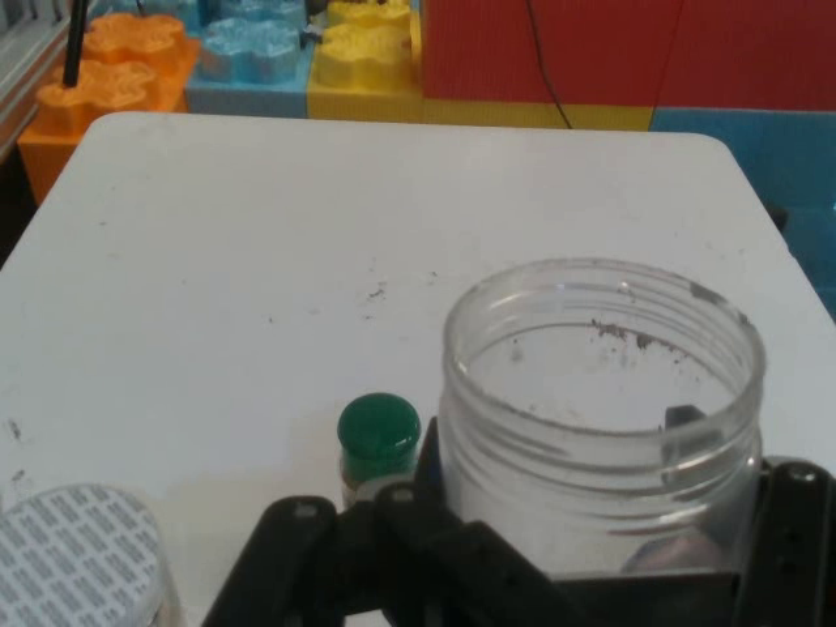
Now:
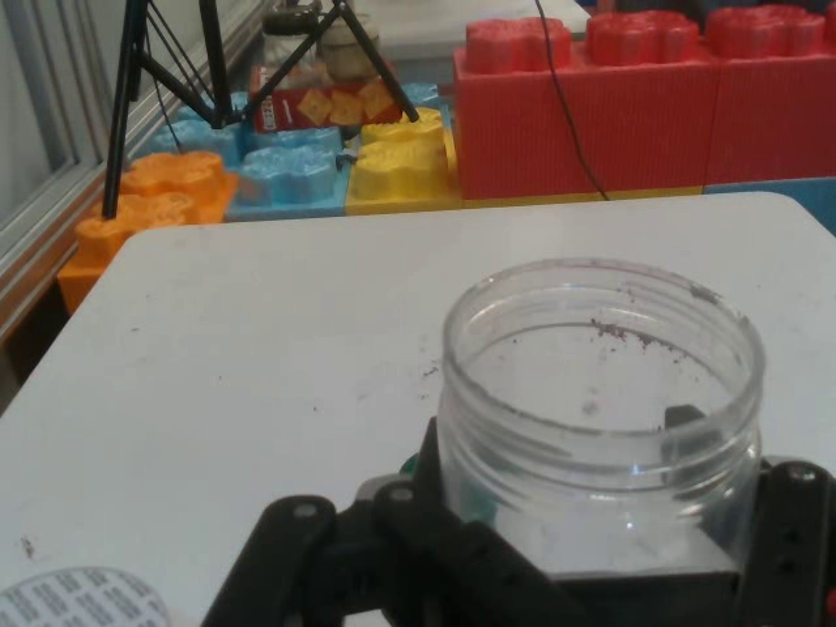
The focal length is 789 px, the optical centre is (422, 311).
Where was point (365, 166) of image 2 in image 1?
[329, 52]
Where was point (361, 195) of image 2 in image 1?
[323, 81]
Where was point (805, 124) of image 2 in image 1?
[757, 56]
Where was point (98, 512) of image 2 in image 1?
[76, 402]
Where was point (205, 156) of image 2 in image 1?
[167, 21]
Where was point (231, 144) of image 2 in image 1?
[193, 7]
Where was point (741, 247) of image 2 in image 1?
[669, 191]
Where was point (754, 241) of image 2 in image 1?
[682, 185]
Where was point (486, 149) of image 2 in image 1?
[451, 50]
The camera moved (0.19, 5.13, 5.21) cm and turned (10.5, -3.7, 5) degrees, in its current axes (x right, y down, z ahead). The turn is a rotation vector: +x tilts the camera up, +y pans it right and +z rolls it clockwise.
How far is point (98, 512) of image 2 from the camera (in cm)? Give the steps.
Match in image 1: (76, 402)
Lens distortion: small
With the camera's turn undone = (76, 402) rotated by (-10.5, 3.7, -5) degrees = (138, 578)
Shift in y = 578 − 512 = 66 px
Pixels from centre = 578 − 311 = 267 px
Depth = (focal length × move down − pixels from centre × move ahead) ÷ shift = (789 × 5.13 − 267 × 5.21) ÷ 66 = (4047.57 − 1391.07) ÷ 66 = 2656.5 ÷ 66 = 40.2 cm
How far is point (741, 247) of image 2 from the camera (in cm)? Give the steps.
Match in image 1: (669, 191)
Lens distortion: small
With the camera's turn undone = (669, 191) rotated by (-10.5, 3.7, -5) degrees = (717, 312)
Shift in y = 312 − 247 = 65 px
Pixels from centre = 312 − 311 = 1 px
Depth = (focal length × move down − pixels from centre × move ahead) ÷ shift = (789 × 5.13 − 1 × 5.21) ÷ 65 = (4047.57 − 5.21) ÷ 65 = 4042.36 ÷ 65 = 62.2 cm
